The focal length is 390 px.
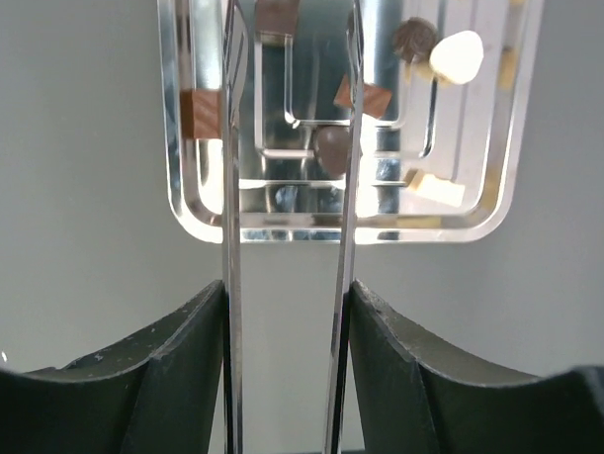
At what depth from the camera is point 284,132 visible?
286 millimetres

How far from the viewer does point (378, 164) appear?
296 millimetres

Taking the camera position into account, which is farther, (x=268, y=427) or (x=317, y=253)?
(x=268, y=427)

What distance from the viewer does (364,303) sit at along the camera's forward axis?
115mm

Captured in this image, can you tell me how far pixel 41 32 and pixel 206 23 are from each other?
0.369 ft

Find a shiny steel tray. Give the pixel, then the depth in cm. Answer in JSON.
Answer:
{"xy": [278, 227], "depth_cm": 29.9}

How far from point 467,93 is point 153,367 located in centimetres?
29.1

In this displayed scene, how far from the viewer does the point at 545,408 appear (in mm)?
37

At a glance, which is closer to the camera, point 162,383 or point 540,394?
point 540,394

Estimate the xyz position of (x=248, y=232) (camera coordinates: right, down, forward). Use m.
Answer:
(-0.041, 0.005, 0.296)

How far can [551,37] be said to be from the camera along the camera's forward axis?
0.920ft

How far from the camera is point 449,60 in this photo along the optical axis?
0.864ft

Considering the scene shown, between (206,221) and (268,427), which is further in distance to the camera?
(268,427)

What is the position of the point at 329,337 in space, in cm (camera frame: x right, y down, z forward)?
(2.4, 9.5, 33.1)

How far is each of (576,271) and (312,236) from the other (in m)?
0.229

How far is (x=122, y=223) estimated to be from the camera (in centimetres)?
29.6

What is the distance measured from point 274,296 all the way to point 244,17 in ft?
0.683

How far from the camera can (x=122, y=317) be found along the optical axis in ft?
1.033
